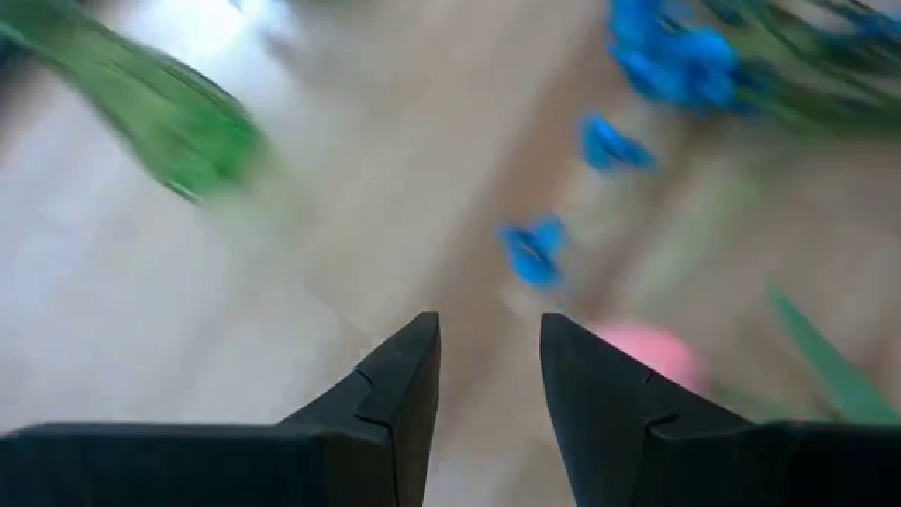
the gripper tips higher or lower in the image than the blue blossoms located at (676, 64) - lower
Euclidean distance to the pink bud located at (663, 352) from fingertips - 0.122 m
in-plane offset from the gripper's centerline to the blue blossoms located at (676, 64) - 0.089 m to the right; 0.068 m up
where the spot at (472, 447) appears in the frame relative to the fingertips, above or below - below
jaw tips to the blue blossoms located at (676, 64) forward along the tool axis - 0.124 m
